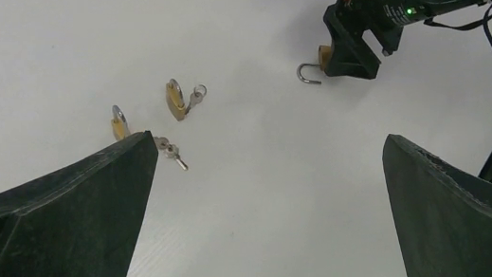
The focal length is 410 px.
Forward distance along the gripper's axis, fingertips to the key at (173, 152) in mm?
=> 157 mm.
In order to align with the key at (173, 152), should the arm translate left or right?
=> Left.
